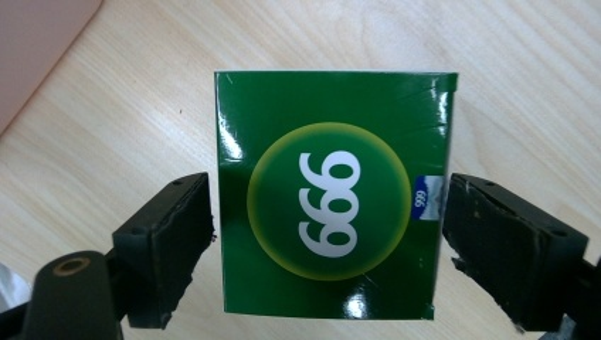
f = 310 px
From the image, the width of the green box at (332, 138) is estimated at 6.3 cm.
